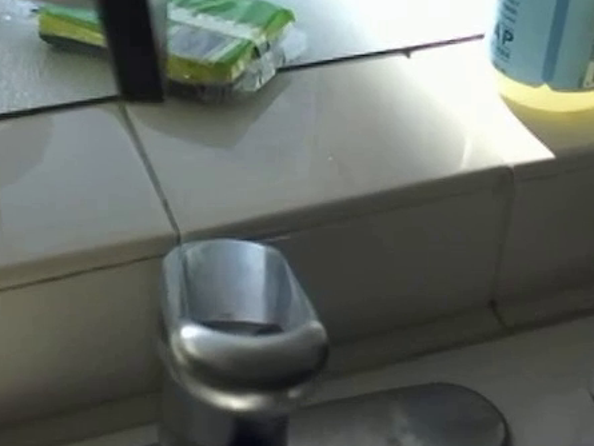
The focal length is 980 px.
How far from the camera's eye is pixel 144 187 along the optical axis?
0.338 m

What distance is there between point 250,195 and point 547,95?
0.430ft

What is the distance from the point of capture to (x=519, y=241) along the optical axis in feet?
1.231

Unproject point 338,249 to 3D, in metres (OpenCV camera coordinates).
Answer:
(0.014, 0.009, 0.346)

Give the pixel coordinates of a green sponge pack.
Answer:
(223, 30)

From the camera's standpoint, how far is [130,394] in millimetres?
344

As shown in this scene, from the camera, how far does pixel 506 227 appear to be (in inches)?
14.53

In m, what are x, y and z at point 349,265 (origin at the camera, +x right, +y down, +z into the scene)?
(0.018, 0.015, 0.351)

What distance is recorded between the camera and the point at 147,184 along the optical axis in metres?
0.340

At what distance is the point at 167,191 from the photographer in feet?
1.100

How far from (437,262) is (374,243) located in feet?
0.095

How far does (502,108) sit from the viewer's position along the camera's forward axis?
0.387 metres

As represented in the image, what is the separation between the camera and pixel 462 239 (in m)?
0.364
